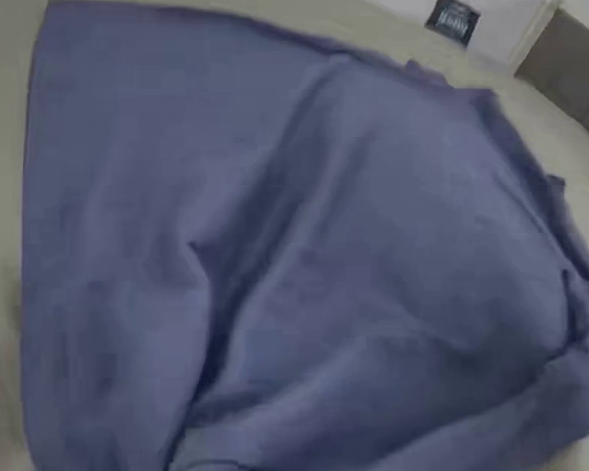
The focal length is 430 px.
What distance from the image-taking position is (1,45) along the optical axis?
266mm

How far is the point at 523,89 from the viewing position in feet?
3.828

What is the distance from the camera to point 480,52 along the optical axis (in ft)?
4.436

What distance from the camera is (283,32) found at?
0.432 meters

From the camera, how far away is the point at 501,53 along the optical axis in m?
1.368

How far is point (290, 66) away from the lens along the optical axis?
376 millimetres

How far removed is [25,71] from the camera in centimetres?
25.2

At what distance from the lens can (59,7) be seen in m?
0.328

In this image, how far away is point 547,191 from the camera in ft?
1.651
